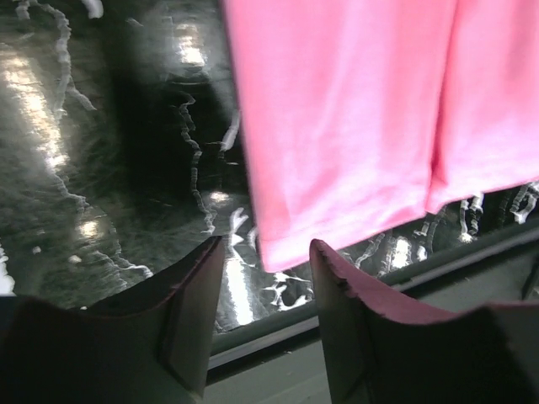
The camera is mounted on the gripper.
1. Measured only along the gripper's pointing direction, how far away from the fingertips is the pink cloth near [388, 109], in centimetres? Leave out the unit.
6.4
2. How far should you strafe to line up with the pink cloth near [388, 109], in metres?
right 0.062
